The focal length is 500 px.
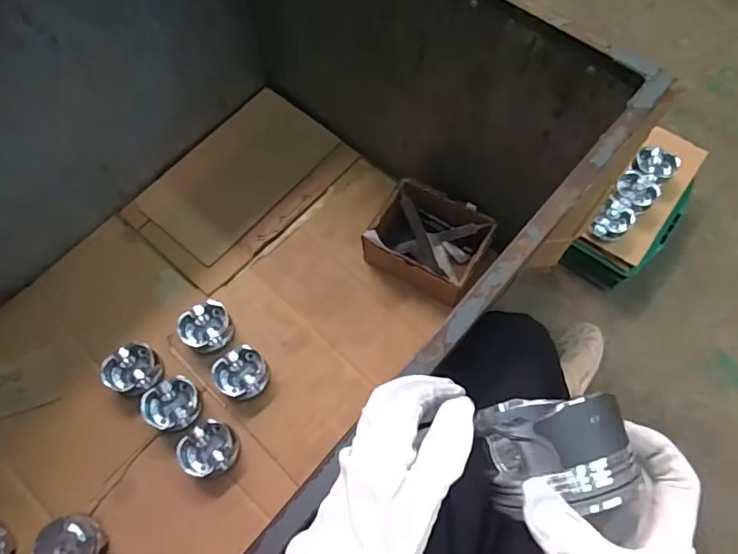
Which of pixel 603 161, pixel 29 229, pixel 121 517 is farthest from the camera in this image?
pixel 29 229

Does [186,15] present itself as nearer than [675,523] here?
No

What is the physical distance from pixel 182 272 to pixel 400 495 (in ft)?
2.564

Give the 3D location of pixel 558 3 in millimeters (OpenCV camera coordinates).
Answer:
(544, -784, 1429)

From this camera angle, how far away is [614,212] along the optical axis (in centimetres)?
100.4

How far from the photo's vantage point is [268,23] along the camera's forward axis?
934 millimetres

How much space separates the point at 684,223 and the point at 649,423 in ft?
1.569

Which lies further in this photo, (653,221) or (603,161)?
(653,221)

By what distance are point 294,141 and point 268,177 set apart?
0.091m

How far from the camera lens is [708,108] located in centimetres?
126.7

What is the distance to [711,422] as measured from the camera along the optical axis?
1.007m

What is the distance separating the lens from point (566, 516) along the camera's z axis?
246 millimetres

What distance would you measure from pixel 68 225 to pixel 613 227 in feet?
3.441

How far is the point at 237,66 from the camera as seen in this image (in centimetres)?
102.3

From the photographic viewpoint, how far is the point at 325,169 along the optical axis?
1.031 meters

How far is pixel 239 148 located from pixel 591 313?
0.835 meters

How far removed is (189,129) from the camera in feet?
3.326

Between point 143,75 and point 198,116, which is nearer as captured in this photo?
point 143,75

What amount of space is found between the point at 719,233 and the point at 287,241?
0.989 m

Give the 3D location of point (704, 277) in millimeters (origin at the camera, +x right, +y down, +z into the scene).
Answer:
(741, 1, 1096)

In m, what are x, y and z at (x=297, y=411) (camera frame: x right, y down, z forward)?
(-0.121, 0.228, 0.845)

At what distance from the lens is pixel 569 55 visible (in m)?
0.546

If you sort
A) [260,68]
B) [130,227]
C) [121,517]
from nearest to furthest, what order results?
[121,517] < [130,227] < [260,68]
